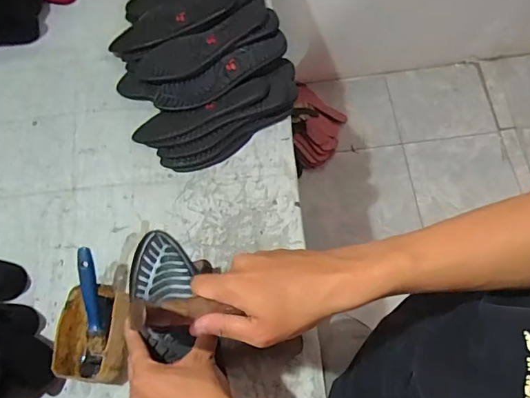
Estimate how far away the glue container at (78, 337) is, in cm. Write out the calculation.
Edges: (99, 284), (100, 384)
Physical span: about 13.6 cm
Apparent span = sqrt((100 - 99)^2 + (384 - 284)^2) = 100 px
Focal length: about 450 px
Depth = focal length * physical span / apparent span = 450 * 13.6 / 100 = 61.2 cm
